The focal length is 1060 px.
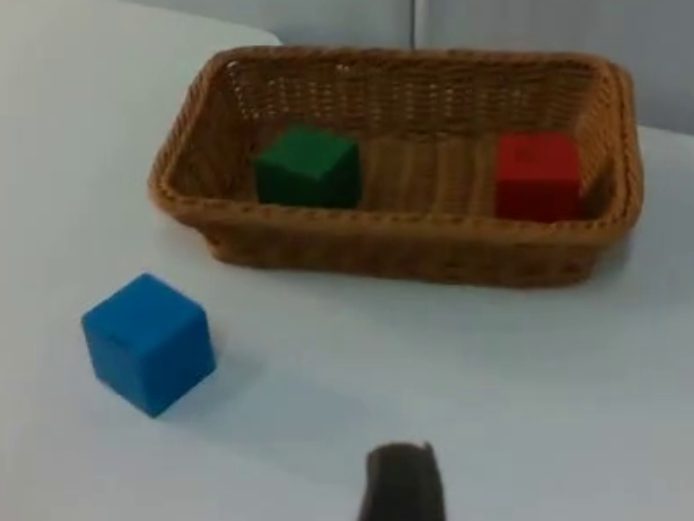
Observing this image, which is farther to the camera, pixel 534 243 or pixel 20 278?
pixel 20 278

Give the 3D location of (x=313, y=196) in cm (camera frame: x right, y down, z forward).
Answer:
(-2.1, -4.0, 65.6)

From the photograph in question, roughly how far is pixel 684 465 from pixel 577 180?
174 millimetres

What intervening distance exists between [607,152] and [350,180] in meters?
0.162

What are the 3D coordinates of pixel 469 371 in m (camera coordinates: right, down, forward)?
(0.069, 0.063, 0.608)

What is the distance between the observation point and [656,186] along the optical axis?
730 millimetres

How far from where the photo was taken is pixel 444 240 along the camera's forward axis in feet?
1.995

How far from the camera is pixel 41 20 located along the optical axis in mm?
944

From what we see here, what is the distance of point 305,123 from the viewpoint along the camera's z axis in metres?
0.774

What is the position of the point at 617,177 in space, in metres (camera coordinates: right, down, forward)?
(0.160, -0.049, 0.635)

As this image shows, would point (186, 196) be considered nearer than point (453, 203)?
Yes

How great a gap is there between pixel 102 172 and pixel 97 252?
0.301 ft

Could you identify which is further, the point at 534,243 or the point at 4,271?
the point at 4,271

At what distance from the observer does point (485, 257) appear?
0.632m

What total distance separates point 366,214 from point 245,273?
104 mm

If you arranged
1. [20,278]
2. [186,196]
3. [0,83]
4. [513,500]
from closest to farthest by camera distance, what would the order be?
[513,500]
[186,196]
[20,278]
[0,83]

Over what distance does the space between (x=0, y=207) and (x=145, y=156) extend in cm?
10.9

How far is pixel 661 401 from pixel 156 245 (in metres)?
0.328

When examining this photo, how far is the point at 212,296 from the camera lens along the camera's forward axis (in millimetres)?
663

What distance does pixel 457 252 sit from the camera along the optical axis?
630mm

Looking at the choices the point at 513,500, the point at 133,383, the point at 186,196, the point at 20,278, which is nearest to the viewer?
the point at 513,500

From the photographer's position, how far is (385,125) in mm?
764

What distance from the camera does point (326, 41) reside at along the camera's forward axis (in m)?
0.892
